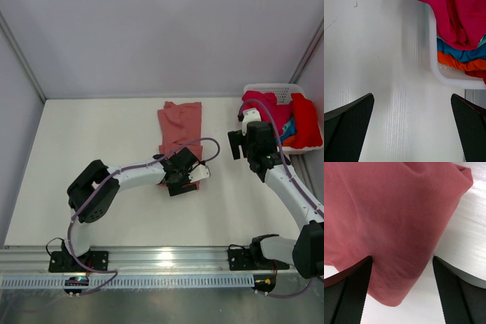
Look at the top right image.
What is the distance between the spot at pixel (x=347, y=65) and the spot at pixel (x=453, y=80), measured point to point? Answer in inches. 8.3 in.
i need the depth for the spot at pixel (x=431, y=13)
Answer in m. 0.217 m.
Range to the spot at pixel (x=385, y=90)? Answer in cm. 29.5 cm.
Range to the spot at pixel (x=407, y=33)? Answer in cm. 31.6 cm.
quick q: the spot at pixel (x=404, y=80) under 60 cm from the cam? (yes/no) Yes.
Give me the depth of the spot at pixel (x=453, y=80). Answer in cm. 22.6 cm.
